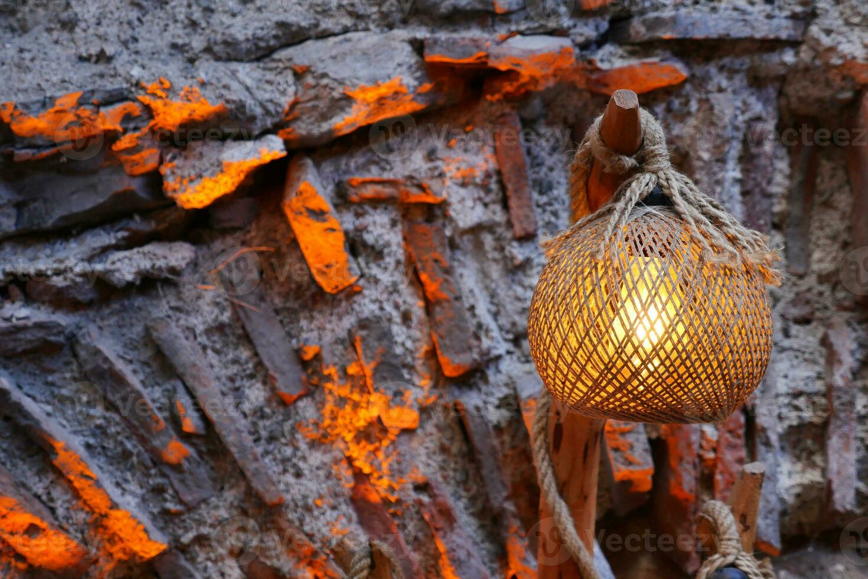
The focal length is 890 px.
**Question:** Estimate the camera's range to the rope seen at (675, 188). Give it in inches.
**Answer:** 34.1 in

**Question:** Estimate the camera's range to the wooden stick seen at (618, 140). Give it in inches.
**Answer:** 35.0 in

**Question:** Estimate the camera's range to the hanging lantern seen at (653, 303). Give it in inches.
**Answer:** 31.9 in

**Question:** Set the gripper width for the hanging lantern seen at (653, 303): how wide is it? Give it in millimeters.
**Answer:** 220 mm

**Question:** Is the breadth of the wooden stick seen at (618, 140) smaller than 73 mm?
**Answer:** yes

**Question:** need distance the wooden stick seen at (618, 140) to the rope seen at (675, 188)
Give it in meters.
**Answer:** 0.075 m

